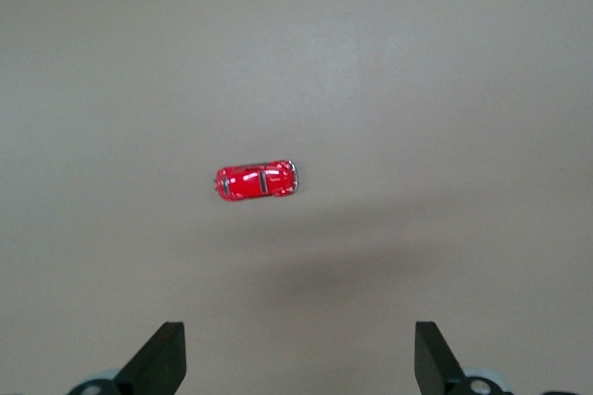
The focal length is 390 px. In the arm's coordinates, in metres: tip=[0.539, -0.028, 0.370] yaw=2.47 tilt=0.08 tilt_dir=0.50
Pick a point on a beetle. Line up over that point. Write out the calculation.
Beetle: at (274, 178)
Where the gripper would land: (326, 182)
Gap right in the picture ≈ -0.067 m
Gap up in the picture ≈ 0.012 m
Picture right, in the arm's axes = (cos(yaw), sin(yaw)) = (cos(2.47), sin(2.47)) = (-0.783, 0.622)
Picture up, in the arm's axes = (-sin(yaw), cos(yaw)) = (-0.622, -0.783)
Move = gap right × picture right + gap up × picture up = -0.067 × (-0.783, 0.622) + 0.012 × (-0.622, -0.783) = (0.045, -0.051) m
Goal = tip + move = (0.539, -0.028) + (0.045, -0.051) = (0.584, -0.079) m
Distance to move = √(0.045² + (-0.051)²) = 0.068 m
Lined up already (within 0.02 m)? 0.068 ≥ 0.02, so no
